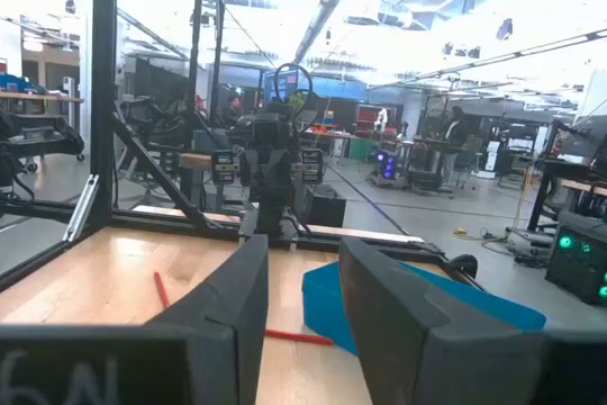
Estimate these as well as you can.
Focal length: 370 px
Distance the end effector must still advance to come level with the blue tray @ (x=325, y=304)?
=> 28.5 centimeters
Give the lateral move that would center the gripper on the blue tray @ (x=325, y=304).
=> 6.0 centimeters right
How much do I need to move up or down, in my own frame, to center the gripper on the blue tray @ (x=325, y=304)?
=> 22.4 centimeters down
